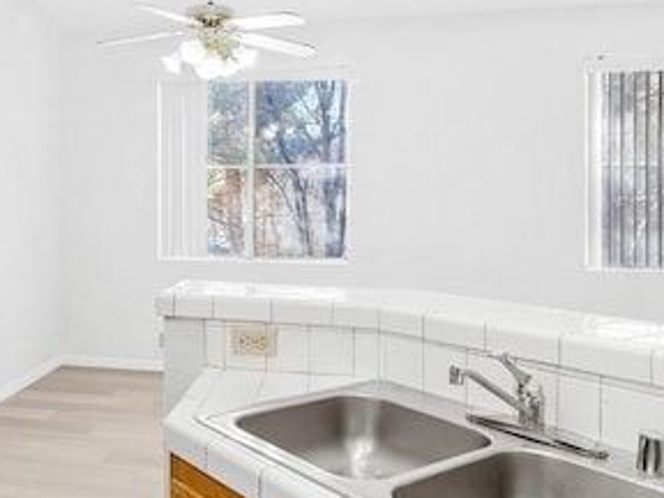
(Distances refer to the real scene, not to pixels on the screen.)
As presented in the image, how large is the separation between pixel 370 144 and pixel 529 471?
4.32 metres

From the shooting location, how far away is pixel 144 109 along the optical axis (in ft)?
18.7

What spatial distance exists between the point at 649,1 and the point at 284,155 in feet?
8.29

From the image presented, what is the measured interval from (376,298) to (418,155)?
3707 mm

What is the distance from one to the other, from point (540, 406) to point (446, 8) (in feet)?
14.2

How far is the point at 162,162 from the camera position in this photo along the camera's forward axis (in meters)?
5.77

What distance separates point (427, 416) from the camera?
5.75 ft

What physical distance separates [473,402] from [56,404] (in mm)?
3634

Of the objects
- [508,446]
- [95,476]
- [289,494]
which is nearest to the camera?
[289,494]

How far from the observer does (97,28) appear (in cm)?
558

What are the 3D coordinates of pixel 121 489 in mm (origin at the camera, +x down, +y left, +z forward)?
(1084, 950, 3483)

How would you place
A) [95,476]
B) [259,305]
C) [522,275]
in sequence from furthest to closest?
[522,275], [95,476], [259,305]

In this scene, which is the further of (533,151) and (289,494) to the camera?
(533,151)

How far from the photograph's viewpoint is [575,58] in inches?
220

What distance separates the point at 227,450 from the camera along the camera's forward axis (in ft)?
4.75

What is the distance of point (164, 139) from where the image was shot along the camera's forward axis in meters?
5.76

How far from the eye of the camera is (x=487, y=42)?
18.4 ft

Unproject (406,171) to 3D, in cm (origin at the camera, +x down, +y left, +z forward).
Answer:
(-55, -49, 571)

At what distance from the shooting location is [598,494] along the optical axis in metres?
1.46

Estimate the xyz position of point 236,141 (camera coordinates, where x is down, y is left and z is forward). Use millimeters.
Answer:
(-797, 718, 5790)

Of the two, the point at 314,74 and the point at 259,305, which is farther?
the point at 314,74

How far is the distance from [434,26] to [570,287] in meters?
1.98

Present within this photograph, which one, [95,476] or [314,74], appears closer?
[95,476]
